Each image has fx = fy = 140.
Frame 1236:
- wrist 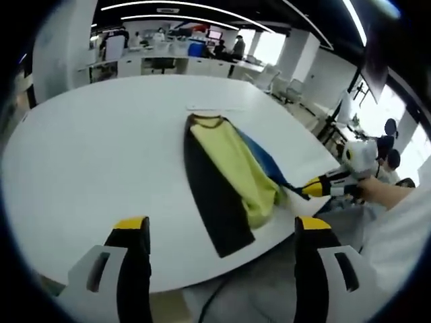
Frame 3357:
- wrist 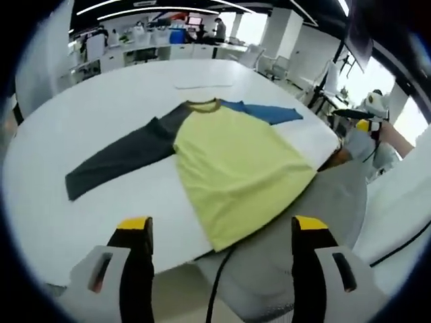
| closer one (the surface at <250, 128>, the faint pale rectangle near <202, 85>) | the surface at <250, 128> |
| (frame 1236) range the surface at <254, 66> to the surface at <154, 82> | 3.209 meters |
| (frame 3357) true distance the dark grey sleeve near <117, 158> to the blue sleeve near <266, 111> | 0.556 meters |
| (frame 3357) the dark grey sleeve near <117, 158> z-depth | 0.279 meters |
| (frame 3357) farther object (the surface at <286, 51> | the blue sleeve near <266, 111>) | the surface at <286, 51> |
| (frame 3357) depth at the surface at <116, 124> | 0.347 meters |
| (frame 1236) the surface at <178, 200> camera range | 0.298 meters |
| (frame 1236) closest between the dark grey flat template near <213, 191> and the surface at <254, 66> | the dark grey flat template near <213, 191> |
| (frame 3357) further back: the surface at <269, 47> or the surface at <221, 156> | the surface at <269, 47> |
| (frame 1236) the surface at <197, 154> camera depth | 0.394 meters |
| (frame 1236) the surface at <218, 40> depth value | 3.874 meters |
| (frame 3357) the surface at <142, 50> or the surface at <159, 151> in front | the surface at <159, 151> |
